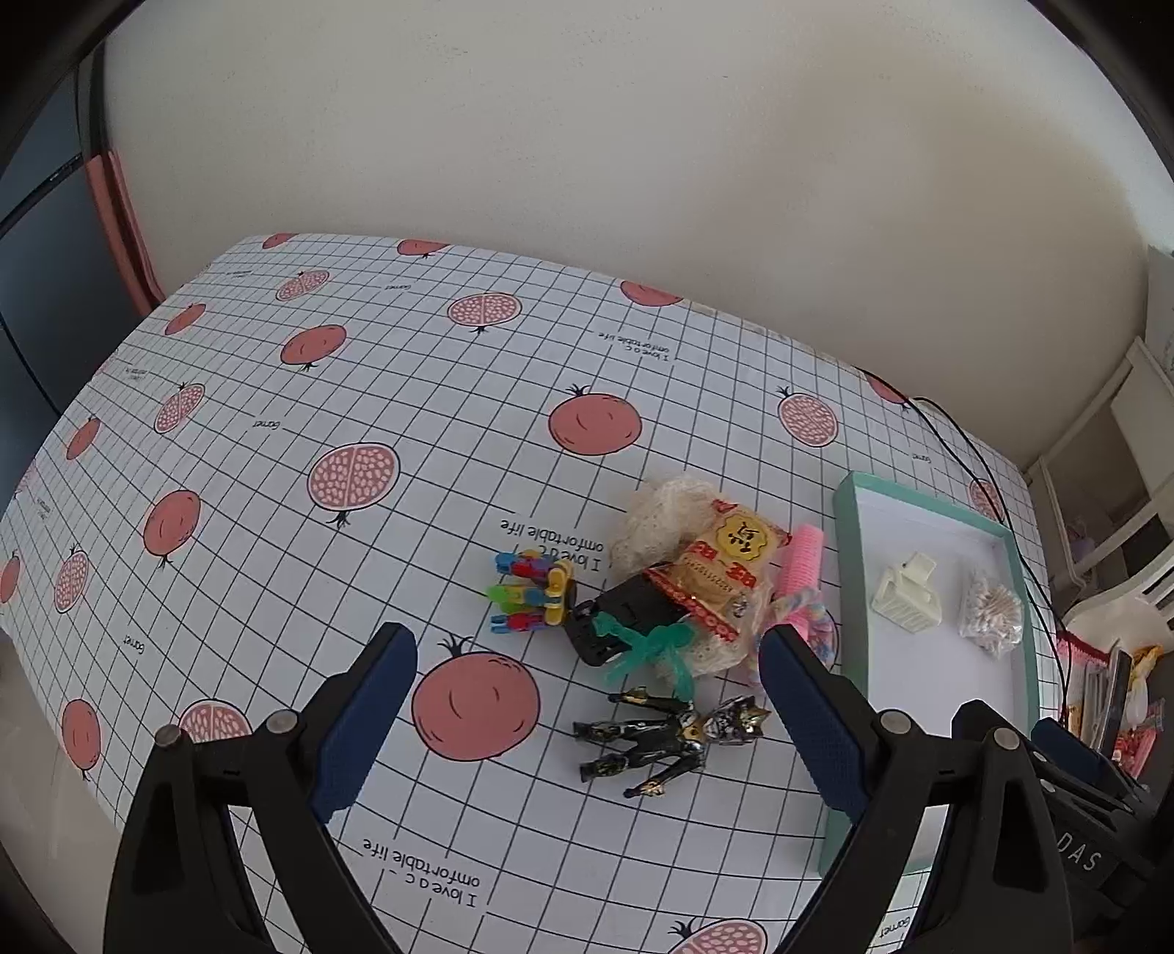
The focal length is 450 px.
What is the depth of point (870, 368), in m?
0.484
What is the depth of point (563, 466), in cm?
31.3
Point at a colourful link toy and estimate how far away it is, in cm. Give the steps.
Pixel: (532, 604)
Edge pixels: (486, 593), (573, 588)
Apparent span = √((573 − 486)² + (593 − 588)²) = 87 px
Real span ≈ 4.7 cm
Distance from the camera = focal length × real span / apparent span = 450 × 4.7 / 87 = 24.3 cm
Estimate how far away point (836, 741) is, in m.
0.068
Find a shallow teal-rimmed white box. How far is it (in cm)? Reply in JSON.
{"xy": [886, 521], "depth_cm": 31.5}
